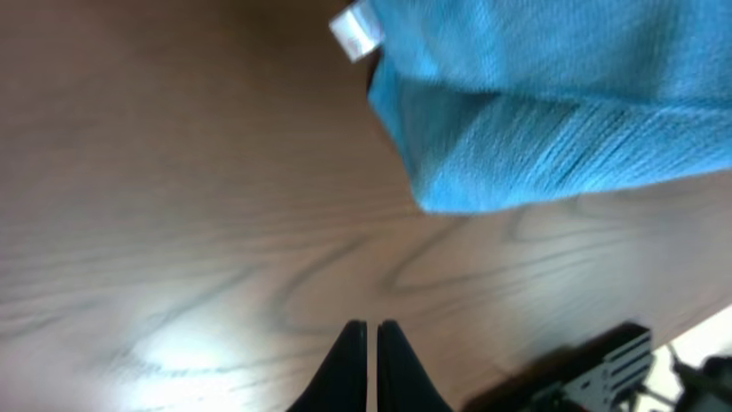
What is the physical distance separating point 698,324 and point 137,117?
30.15 inches

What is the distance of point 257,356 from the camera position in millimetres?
271

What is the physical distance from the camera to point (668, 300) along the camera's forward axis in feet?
1.69

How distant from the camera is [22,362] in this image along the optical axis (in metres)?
0.21

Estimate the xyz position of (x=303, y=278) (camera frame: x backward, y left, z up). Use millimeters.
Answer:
(-279, 49, -54)

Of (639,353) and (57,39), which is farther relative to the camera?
(639,353)

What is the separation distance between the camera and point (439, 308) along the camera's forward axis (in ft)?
1.11

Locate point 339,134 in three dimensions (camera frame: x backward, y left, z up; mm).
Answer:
(-276, 22, 54)

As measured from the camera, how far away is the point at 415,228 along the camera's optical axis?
317 millimetres

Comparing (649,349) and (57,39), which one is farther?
(649,349)

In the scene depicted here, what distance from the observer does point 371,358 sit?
313 millimetres

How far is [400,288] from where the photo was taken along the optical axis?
31.8cm

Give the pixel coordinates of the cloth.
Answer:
[549, 103]

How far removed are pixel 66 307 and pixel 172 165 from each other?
103 millimetres

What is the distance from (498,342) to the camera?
37.8 centimetres

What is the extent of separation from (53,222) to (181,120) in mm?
91

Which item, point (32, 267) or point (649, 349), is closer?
point (32, 267)

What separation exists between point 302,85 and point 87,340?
21.2cm
